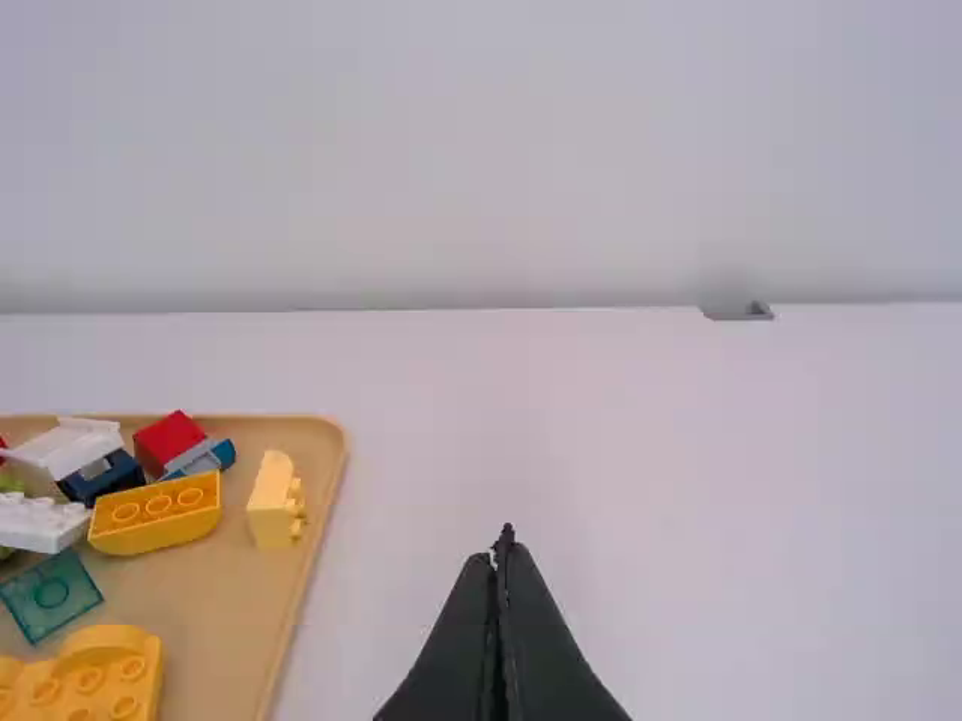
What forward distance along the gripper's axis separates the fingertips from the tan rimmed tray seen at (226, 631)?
~12.6cm

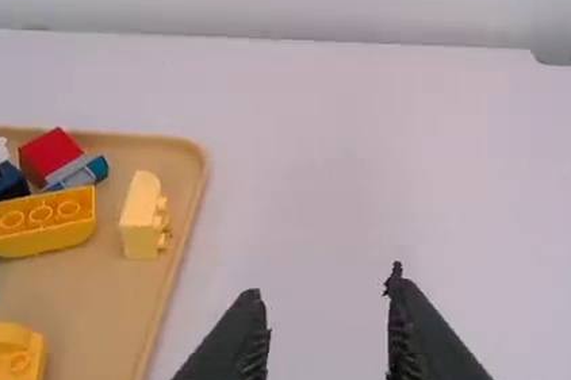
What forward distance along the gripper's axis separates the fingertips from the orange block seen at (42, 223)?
~19.3cm

